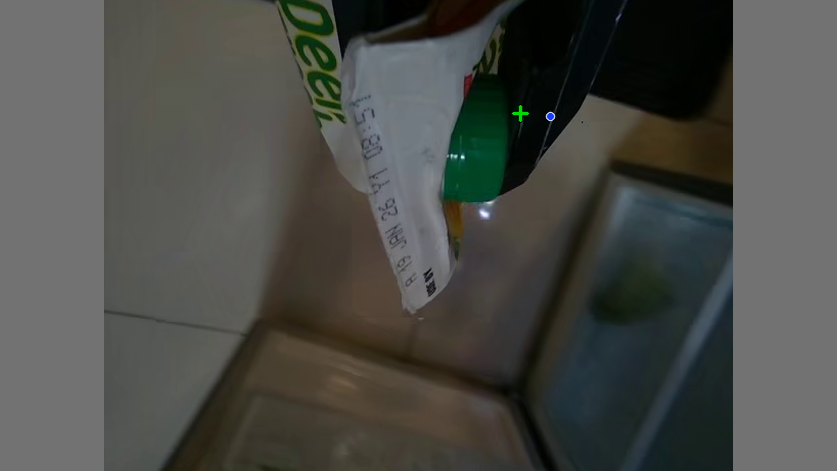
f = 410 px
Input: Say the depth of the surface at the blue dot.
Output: 7.3 centimetres
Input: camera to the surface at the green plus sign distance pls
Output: 7.3 centimetres
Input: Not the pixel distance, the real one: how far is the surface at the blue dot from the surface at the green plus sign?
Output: 0.5 centimetres
